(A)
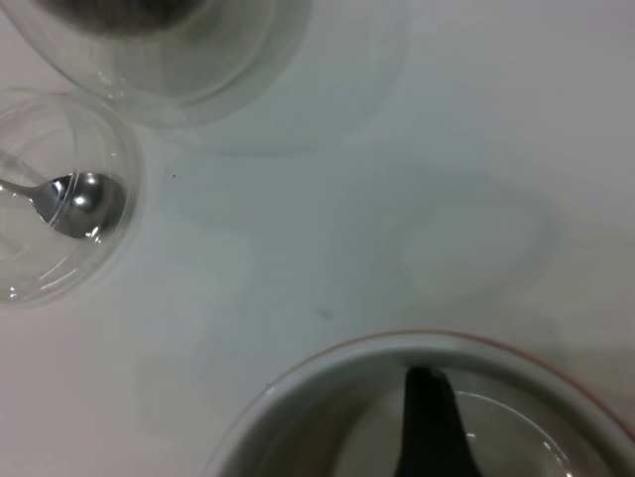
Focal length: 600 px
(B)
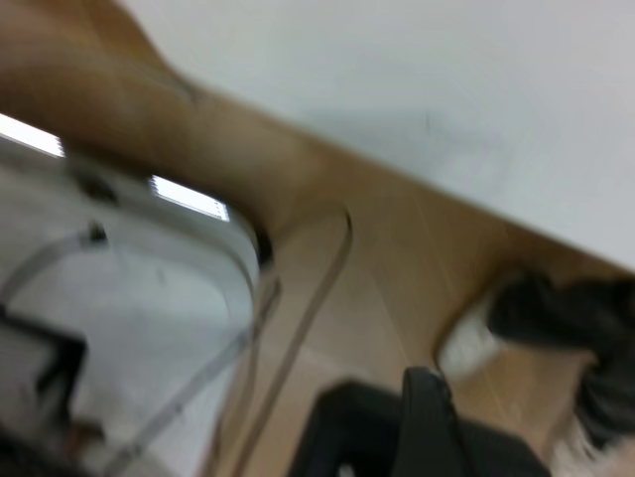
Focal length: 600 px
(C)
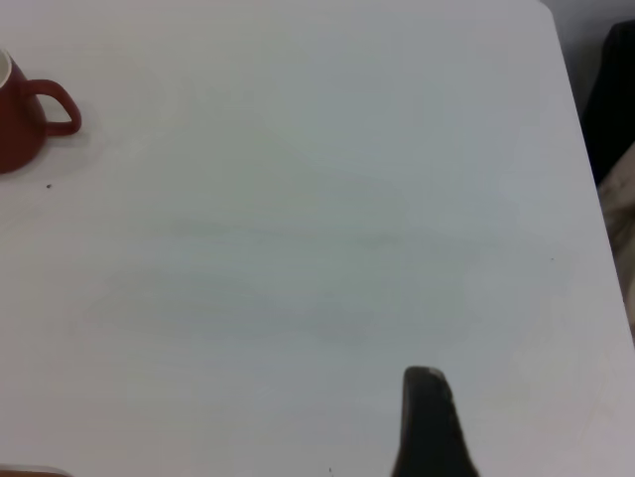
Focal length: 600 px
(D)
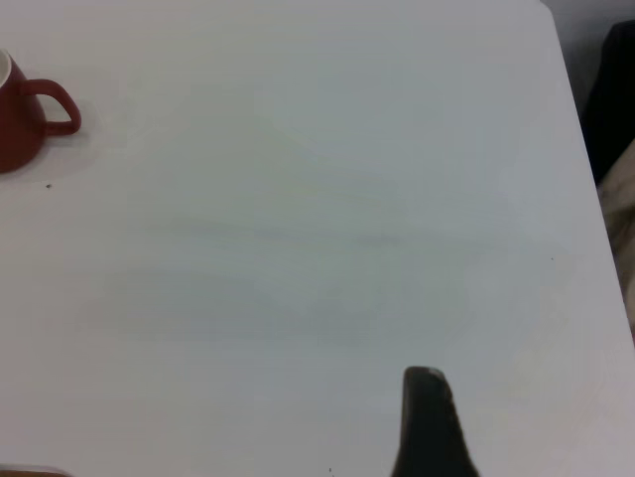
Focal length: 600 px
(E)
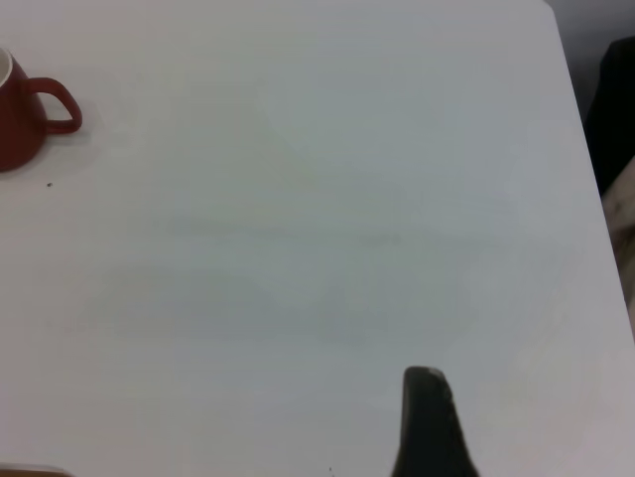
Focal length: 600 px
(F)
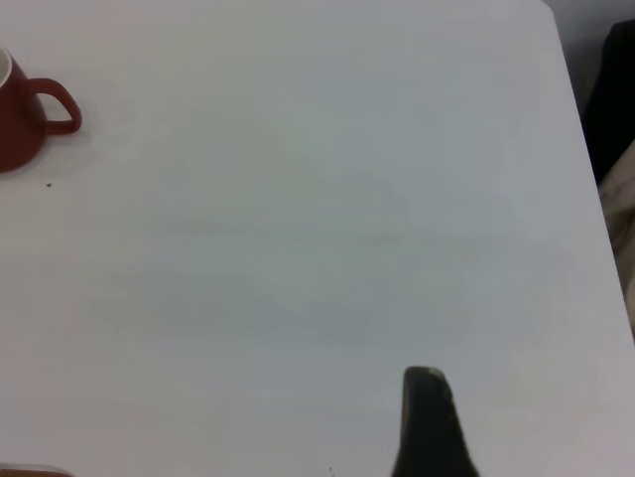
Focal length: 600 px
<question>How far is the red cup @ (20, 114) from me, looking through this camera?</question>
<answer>47.7 centimeters, roughly.</answer>
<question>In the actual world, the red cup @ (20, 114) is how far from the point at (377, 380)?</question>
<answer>About 34.3 centimeters apart.</answer>
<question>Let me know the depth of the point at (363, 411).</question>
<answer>The depth is 43.1 centimeters.</answer>
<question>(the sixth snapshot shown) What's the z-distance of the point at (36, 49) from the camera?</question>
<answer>58.6 centimeters, roughly.</answer>
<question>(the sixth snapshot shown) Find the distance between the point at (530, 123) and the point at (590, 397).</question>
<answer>Somewhere around 26.4 centimeters.</answer>
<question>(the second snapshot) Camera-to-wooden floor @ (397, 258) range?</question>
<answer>I'd estimate 48.5 centimeters.</answer>
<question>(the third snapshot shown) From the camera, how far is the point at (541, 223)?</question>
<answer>52.4 centimeters, roughly.</answer>
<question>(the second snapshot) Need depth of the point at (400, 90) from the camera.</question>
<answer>Somewhere near 34.1 centimeters.</answer>
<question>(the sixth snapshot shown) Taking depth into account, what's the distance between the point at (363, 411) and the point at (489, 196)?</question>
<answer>Looks like 22.7 centimeters.</answer>
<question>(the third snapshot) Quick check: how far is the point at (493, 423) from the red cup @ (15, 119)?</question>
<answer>It's about 42.7 centimeters.</answer>
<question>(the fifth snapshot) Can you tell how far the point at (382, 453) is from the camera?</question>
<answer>I'd say 41.7 centimeters.</answer>
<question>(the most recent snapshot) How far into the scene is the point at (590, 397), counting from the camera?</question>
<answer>The depth is 44.8 centimeters.</answer>
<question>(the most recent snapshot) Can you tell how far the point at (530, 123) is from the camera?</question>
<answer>Roughly 58.1 centimeters from the viewpoint.</answer>
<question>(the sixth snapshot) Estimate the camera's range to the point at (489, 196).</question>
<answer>Close to 53.5 centimeters.</answer>
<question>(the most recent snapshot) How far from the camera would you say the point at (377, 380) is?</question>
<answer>Maybe 44.3 centimeters.</answer>
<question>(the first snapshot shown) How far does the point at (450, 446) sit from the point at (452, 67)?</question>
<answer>10.5 centimeters</answer>
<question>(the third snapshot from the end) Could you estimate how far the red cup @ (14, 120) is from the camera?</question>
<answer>47.5 centimeters from the camera.</answer>
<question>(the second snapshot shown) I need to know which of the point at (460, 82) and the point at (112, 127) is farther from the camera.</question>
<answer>That's the point at (112, 127).</answer>
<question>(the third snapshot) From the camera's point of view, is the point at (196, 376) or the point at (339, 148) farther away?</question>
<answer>I'd go with the point at (339, 148).</answer>
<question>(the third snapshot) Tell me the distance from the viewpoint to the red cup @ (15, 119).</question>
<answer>Estimated at 47.5 centimeters.</answer>
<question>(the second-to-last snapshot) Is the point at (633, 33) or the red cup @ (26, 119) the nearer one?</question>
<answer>Closer: the red cup @ (26, 119)</answer>
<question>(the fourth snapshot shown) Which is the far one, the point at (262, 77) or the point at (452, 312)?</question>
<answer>That's the point at (262, 77).</answer>
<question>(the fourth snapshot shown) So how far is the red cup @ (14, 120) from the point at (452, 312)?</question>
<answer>Around 37.4 centimeters, point to point.</answer>
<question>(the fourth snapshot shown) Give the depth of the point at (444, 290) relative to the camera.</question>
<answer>About 48.5 centimeters from the camera.</answer>
